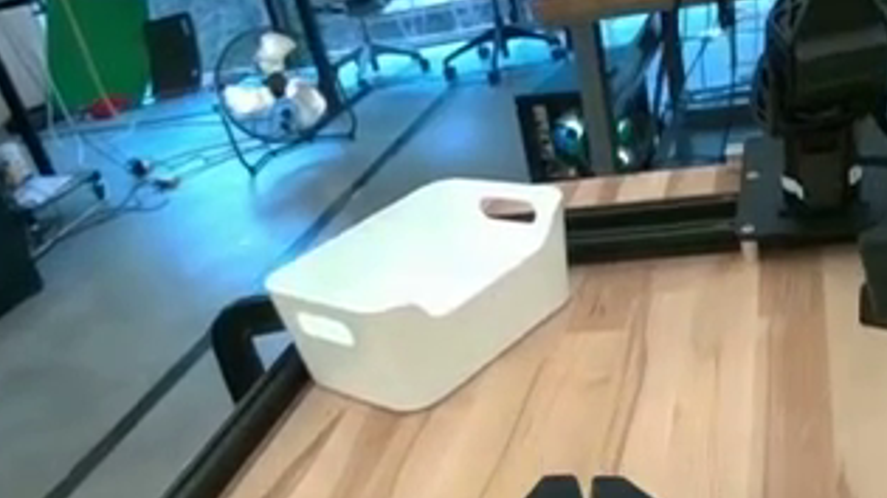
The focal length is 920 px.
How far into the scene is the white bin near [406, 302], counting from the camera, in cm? 56.1cm
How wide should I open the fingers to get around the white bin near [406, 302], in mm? 207mm
